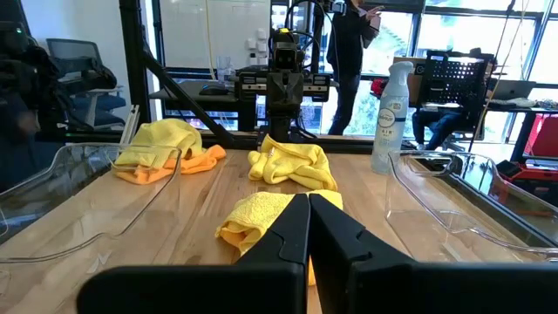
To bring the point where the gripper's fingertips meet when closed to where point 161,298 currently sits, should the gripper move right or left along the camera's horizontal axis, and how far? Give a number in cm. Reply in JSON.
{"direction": "left", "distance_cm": 2.6}

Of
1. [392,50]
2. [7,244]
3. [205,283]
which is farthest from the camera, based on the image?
[392,50]

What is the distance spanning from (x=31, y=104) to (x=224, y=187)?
574mm

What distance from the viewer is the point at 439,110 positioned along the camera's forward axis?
2475 millimetres

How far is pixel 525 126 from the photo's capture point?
2661 millimetres

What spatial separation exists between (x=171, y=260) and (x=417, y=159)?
63.8 centimetres

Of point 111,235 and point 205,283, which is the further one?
point 111,235

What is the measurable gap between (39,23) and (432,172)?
3456 millimetres

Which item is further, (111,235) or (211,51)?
(211,51)

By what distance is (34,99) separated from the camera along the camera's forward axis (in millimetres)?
701

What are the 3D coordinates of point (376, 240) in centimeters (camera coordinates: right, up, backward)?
(2.3, -2.0, -6.9)

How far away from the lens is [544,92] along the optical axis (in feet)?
10.641

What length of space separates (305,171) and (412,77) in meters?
2.112

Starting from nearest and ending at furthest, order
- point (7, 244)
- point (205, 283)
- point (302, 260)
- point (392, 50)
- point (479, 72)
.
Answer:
1. point (205, 283)
2. point (302, 260)
3. point (7, 244)
4. point (479, 72)
5. point (392, 50)

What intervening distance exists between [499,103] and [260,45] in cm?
229.4

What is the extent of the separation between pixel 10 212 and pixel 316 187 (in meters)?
0.490

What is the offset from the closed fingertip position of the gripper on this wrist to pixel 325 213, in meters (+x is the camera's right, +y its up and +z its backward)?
(0.003, 0.002, 0.023)

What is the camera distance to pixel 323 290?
8.3 cm

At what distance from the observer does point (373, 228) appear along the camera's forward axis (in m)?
0.441

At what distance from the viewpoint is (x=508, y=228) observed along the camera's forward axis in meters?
0.453

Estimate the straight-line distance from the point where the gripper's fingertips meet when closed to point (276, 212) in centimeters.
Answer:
23.8

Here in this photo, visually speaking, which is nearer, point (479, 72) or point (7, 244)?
point (7, 244)

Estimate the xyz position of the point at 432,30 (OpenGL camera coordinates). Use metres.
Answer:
(1.792, 1.534, -3.358)

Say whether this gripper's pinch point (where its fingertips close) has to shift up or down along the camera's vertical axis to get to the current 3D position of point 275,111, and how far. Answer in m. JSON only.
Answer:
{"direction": "up", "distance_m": 0.119}

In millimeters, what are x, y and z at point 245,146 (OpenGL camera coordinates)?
(-98, 34, -765)

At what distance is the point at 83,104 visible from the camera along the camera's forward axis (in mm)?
873

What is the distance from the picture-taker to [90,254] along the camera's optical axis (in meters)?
0.353
